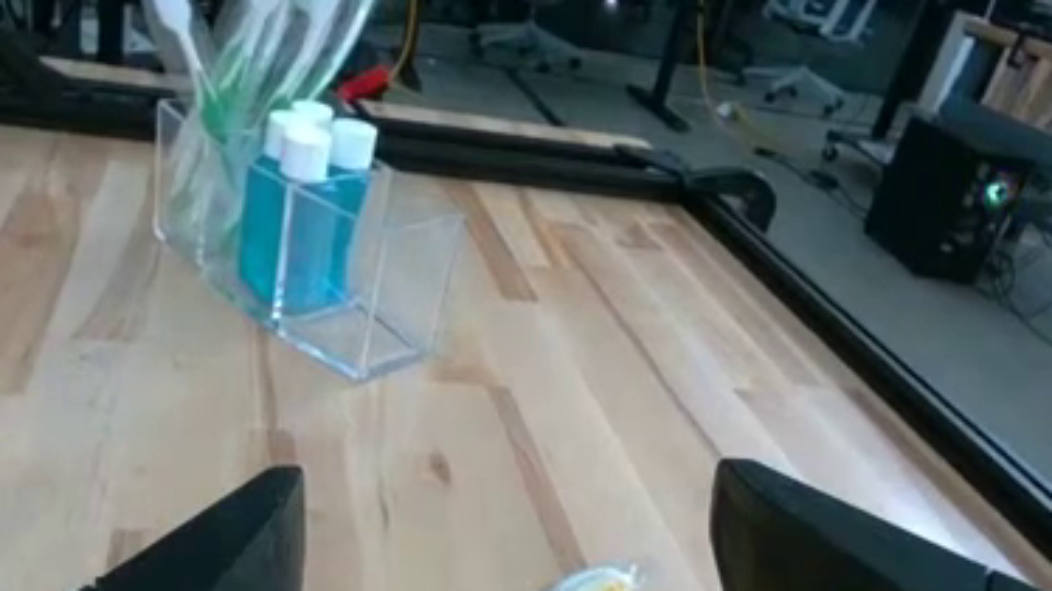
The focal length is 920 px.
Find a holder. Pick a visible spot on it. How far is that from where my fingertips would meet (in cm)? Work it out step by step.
Where the fingertips would meet: pixel (527, 513), depth: about 10.9 cm
Holder: pixel (327, 254), depth: about 46.6 cm
Forward = object depth - fingertip depth = 46.6 - 10.9 = 35.7 cm
Right of the fingertips: about -6.7 cm
Down from the fingertips: about -7.0 cm
Distance = sqrt(forward^2 + right^2 + down^2) = sqrt(35.7^2 + (-6.7)^2 + (-7.0)^2) = 37.0 cm
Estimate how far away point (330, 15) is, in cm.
43.3
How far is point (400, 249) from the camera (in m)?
0.58
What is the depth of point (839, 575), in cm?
8.5
